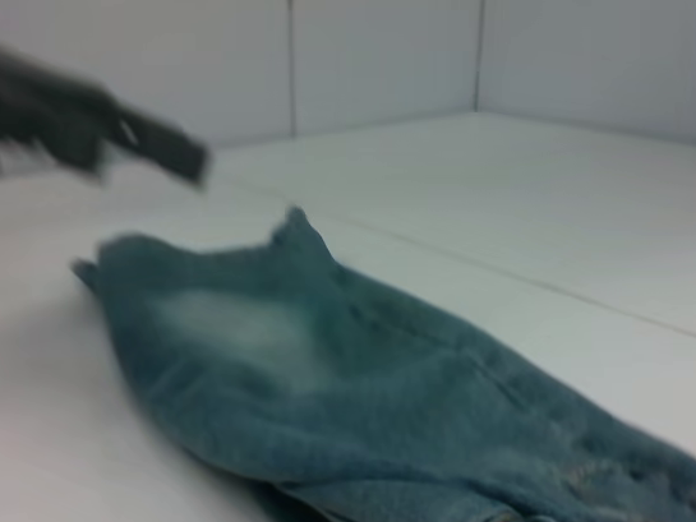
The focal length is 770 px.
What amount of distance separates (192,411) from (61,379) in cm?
10.2

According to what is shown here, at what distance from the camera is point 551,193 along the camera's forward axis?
84.7cm

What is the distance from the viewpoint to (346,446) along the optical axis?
0.335 meters

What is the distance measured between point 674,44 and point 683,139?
13.0cm

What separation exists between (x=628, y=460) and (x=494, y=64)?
1.012 m

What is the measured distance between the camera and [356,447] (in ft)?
1.103

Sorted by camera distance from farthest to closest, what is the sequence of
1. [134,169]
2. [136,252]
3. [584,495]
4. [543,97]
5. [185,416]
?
[543,97] → [134,169] → [136,252] → [185,416] → [584,495]

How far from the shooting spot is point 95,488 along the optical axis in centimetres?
34.3

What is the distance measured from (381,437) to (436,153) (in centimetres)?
72.1

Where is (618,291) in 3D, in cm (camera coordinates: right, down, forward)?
(20.0, 2.3, 57.2)

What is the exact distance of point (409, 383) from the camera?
39.4 centimetres

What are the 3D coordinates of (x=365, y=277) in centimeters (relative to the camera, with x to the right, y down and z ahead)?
(1.3, 1.2, 54.4)

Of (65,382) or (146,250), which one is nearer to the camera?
(65,382)

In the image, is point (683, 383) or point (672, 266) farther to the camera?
point (672, 266)

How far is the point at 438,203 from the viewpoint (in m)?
0.798

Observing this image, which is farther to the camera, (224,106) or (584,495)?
(224,106)

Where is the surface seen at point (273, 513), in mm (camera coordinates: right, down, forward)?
(-31, 107, 325)

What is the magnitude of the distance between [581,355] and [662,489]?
0.495 feet

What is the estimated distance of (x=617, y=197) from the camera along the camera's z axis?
834 mm

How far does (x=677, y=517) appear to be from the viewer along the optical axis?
0.310 metres

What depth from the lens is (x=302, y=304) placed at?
0.514 m

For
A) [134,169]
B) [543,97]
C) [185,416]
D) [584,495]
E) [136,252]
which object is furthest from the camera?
[543,97]

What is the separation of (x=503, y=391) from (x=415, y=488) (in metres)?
0.108
